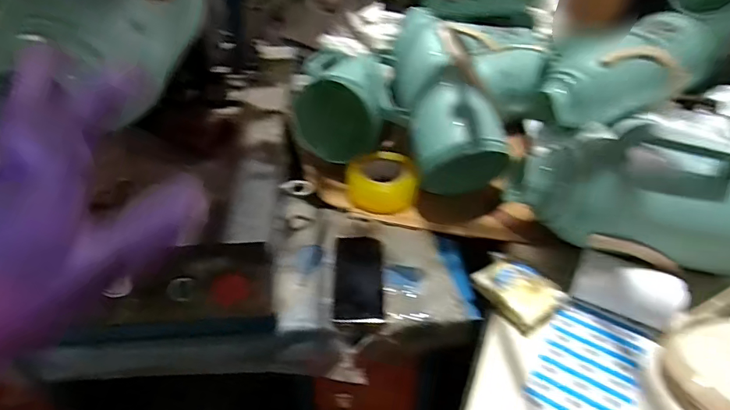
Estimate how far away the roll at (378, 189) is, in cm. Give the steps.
Opposite edges: (344, 182), (418, 182)
Real span across the line of sight ≈ 13.4 cm
Span in the image = 418 - 344 = 74 px
Focal length ≈ 460 px
Depth = focal length · real span / span in the image = 460 · 13.4 / 74 = 83.3 cm
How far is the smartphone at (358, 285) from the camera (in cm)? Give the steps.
Opposite edges: (358, 236), (358, 324)
Real span across the line of sight ≈ 12.9 cm
Span in the image = 324 - 236 = 88 px
Depth = focal length · real span / span in the image = 460 · 12.9 / 88 = 67.4 cm
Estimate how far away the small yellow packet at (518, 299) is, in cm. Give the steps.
Opposite edges: (486, 266), (548, 319)
Real span across the line of sight ≈ 11.3 cm
Span in the image = √((548 - 486)² + (319 - 266)²) = 82 px
Depth = focal length · real span / span in the image = 460 · 11.3 / 82 = 63.4 cm
